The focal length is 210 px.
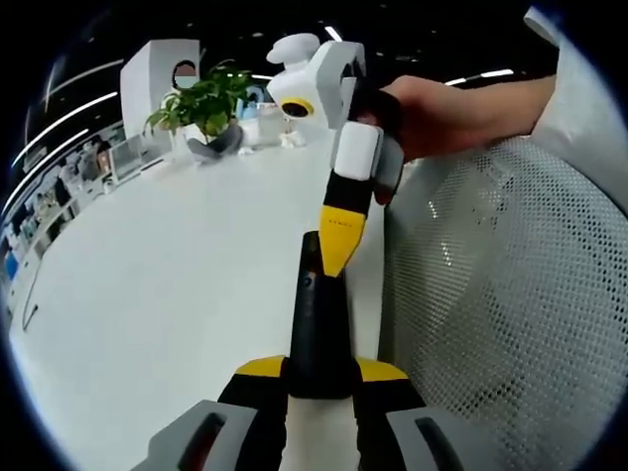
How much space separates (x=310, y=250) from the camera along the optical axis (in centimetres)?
17.0

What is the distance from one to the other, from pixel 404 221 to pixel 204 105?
0.625m

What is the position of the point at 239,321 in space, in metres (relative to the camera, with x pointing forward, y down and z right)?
(0.139, 0.063, -0.056)

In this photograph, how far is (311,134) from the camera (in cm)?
72.9

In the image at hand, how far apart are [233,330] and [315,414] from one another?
82mm

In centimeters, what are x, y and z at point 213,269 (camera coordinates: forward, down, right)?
(18.4, 3.1, -9.7)

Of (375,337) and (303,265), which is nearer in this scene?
(375,337)

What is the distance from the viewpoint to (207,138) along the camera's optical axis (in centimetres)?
56.0

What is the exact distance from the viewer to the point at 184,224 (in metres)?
0.255

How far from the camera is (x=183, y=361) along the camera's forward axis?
0.356 feet

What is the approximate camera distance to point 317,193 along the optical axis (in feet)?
0.987

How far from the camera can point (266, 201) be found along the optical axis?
0.288 metres

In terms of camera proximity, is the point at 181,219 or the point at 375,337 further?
the point at 181,219

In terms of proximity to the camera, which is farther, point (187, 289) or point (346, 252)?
point (187, 289)

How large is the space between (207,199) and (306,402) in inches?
12.50

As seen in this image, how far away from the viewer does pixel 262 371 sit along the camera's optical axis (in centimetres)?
8.1

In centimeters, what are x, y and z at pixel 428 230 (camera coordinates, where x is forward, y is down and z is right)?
(16.9, -0.6, 10.2)

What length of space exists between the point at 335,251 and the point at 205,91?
631 millimetres

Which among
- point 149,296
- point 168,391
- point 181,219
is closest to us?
point 168,391

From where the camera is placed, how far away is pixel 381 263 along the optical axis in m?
0.185

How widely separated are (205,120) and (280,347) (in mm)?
657

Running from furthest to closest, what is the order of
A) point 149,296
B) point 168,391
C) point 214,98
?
point 214,98 > point 149,296 > point 168,391

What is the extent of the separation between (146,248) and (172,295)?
0.119 m
